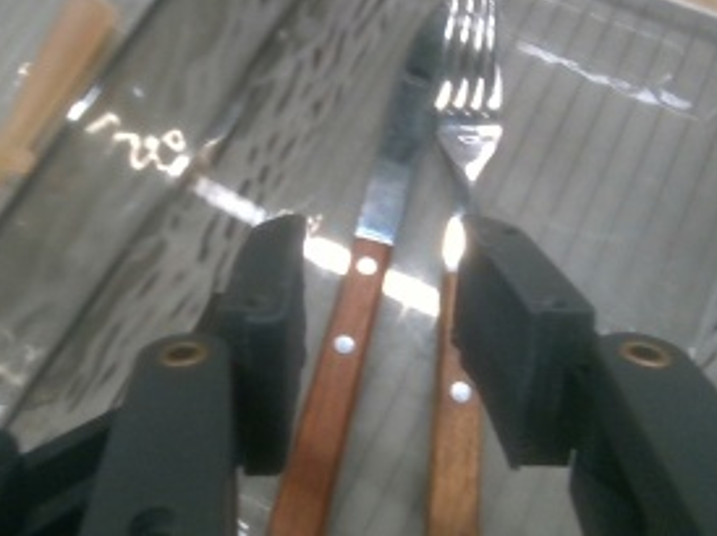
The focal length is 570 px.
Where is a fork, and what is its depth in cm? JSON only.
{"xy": [469, 95], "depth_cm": 22.0}
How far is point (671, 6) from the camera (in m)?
0.228
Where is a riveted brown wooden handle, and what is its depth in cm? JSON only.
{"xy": [302, 492], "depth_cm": 17.0}
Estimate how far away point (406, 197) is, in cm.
20.8
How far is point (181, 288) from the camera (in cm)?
16.8
